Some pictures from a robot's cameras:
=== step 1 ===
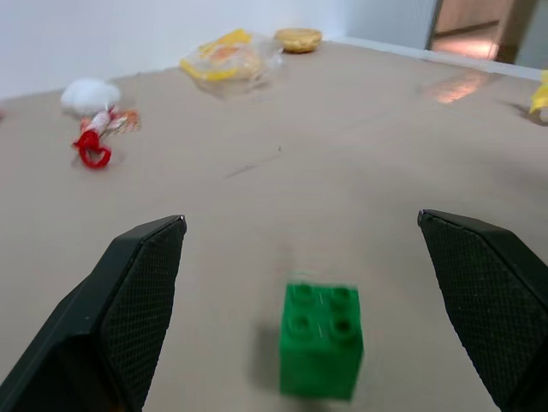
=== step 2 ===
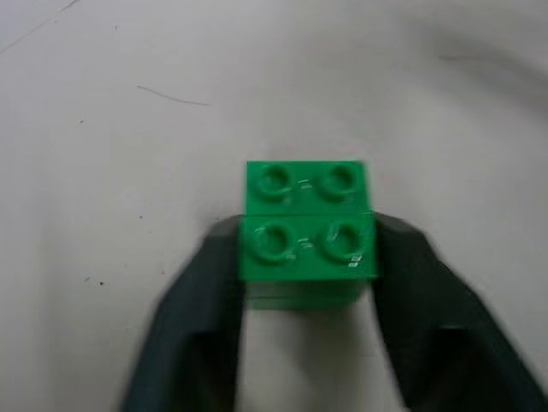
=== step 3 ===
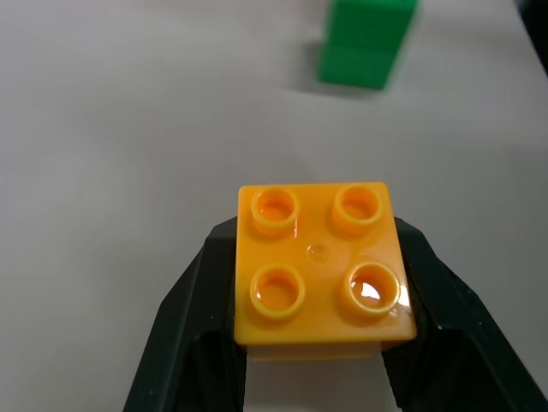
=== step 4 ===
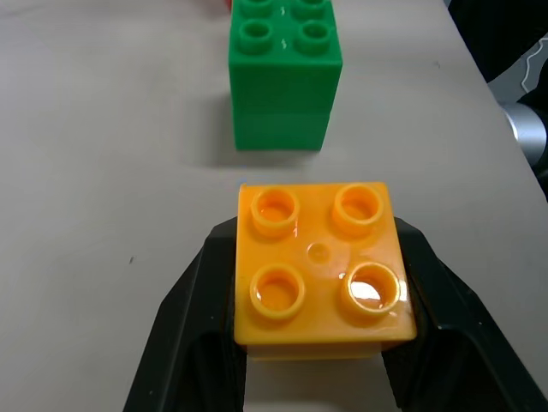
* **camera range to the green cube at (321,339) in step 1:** 124 mm.
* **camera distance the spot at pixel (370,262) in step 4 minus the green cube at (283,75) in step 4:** -27 mm.
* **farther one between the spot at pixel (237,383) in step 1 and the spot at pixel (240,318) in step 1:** The spot at pixel (240,318) in step 1.
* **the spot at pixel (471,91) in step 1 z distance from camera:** 473 mm.
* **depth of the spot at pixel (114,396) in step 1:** 61 mm.
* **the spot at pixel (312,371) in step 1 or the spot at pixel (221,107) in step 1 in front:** The spot at pixel (312,371) in step 1.
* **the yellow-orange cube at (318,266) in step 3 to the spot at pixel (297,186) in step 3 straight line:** 18 mm.
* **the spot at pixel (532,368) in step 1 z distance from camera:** 60 mm.
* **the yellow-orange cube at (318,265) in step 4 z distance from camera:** 68 mm.
